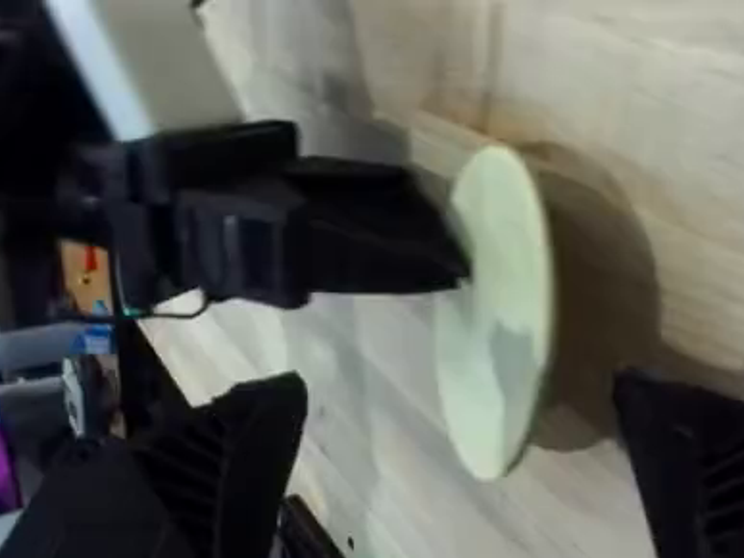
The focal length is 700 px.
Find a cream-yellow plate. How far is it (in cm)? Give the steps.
Position in the image: (495, 318)
Edge pixels: (495, 147), (495, 478)
Span in pixels = 478 - 147 = 331 px
Real span: about 10.9 cm
Depth = focal length * real span / span in pixels = 700 * 10.9 / 331 = 23.1 cm
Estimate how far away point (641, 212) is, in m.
0.214
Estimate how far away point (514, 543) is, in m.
0.298
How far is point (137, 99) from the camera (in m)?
0.271
